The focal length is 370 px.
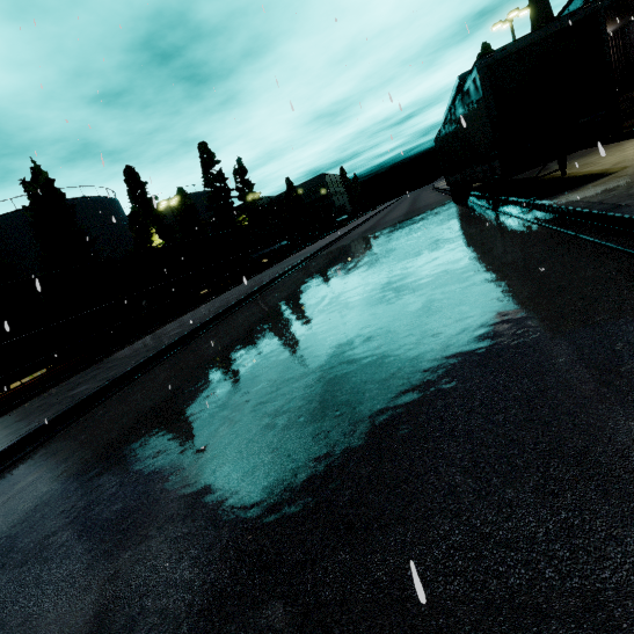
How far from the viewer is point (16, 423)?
31.5 feet

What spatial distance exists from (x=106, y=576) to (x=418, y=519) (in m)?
2.51

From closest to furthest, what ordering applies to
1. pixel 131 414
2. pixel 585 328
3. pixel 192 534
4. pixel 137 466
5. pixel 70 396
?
pixel 192 534 < pixel 585 328 < pixel 137 466 < pixel 131 414 < pixel 70 396

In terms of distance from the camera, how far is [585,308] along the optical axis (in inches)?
151

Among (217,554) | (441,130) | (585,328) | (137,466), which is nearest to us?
(217,554)

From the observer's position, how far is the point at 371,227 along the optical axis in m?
34.8

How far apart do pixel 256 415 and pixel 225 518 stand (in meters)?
1.74

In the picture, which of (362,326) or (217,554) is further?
(362,326)

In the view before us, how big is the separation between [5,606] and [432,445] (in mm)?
3748

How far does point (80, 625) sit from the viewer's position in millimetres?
2457

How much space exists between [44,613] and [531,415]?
392 centimetres

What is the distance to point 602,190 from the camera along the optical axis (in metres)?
7.76

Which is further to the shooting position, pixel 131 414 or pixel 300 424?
pixel 131 414

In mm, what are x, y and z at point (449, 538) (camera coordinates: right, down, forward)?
(734, 1229, 1975)

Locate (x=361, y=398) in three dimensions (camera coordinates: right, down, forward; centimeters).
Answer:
(48, 88, 395)

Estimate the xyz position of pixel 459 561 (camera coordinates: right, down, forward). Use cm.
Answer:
(74, 126, 183)

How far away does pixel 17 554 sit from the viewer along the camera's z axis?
3717 millimetres

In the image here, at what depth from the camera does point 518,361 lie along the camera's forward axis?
3395 millimetres

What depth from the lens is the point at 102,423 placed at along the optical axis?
7252 mm

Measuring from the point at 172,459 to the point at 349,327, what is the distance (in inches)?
142

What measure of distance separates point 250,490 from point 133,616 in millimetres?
1112

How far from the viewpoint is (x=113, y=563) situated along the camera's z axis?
116 inches

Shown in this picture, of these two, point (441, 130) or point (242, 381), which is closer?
point (242, 381)
